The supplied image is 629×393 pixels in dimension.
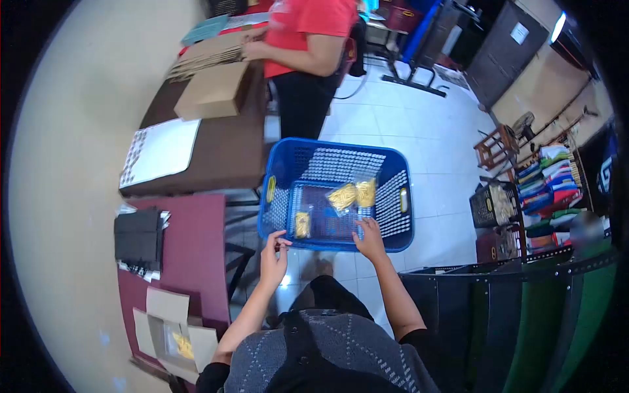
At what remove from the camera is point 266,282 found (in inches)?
16.78

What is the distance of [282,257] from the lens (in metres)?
0.459

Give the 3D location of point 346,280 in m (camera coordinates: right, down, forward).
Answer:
(0.201, 0.561, 1.308)

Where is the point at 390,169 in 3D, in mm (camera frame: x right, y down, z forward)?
(336, -140, 877)

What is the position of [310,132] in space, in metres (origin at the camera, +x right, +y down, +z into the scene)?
(-0.046, -0.386, 1.118)

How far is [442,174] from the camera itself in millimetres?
1807

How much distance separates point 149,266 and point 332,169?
93.8cm

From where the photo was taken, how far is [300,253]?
1407 mm

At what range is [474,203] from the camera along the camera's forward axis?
1549 mm

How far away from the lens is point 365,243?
55.8 cm

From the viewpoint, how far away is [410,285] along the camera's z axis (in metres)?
1.036

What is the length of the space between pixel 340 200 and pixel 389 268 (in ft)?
1.689

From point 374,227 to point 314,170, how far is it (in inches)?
19.48

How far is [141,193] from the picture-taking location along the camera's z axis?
0.609 metres

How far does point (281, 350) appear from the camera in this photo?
23.6cm

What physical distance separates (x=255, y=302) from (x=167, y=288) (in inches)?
18.89
